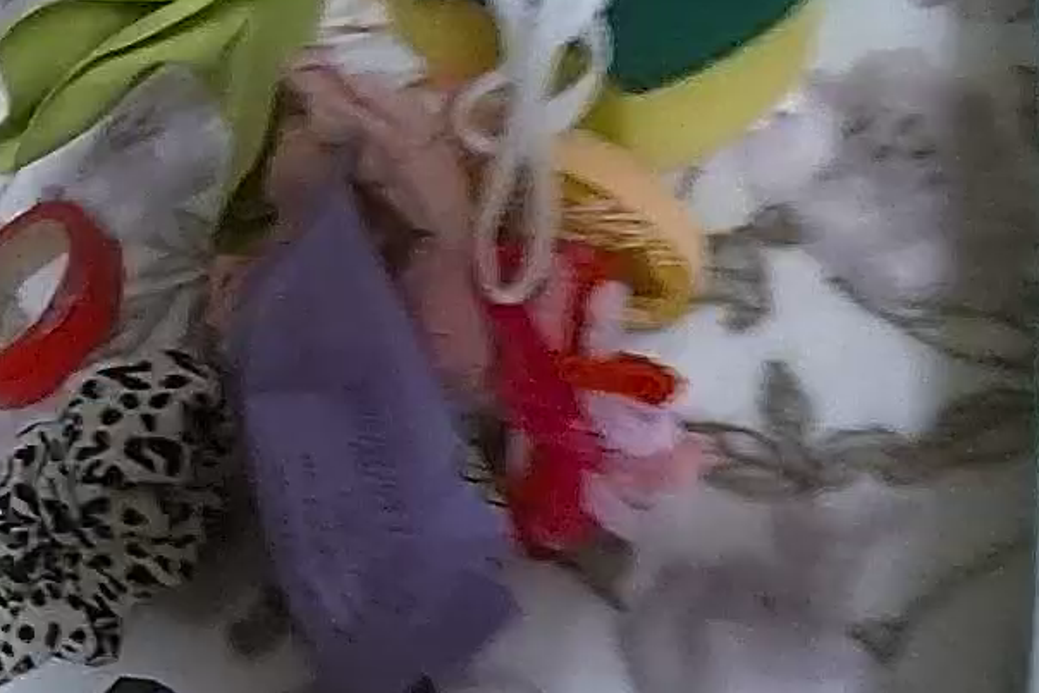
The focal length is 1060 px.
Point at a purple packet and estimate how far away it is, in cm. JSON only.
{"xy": [381, 535], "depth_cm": 17.6}
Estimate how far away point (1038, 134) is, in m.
0.226
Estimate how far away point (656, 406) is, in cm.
18.4
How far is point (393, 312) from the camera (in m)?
0.175
